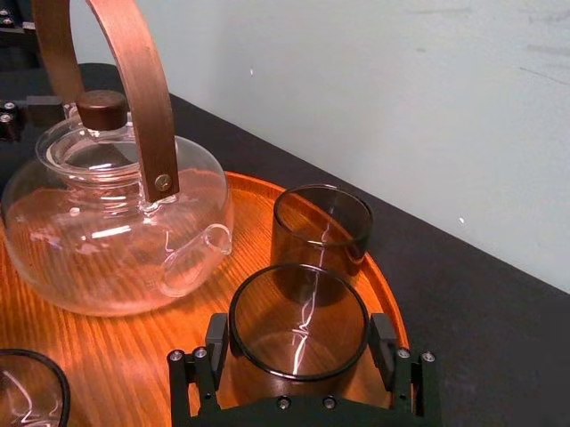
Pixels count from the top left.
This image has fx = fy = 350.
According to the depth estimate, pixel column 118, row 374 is 19.8 cm from the camera.
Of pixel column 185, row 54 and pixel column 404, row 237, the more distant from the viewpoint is pixel column 185, row 54.
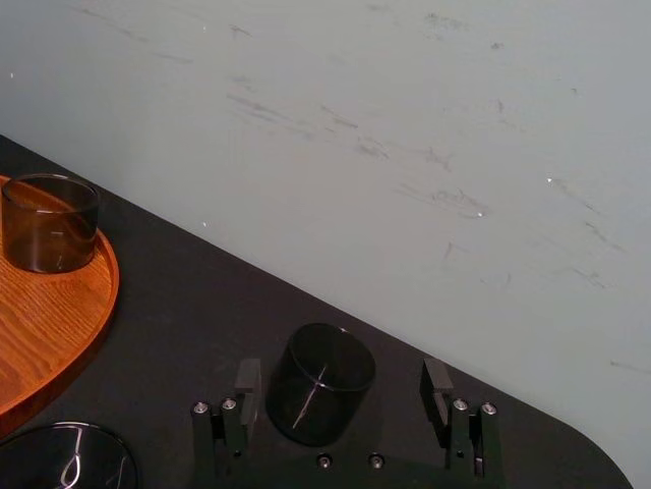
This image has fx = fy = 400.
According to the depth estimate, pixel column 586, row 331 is 40.1 cm from the camera.
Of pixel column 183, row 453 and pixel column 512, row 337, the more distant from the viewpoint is pixel column 512, row 337.
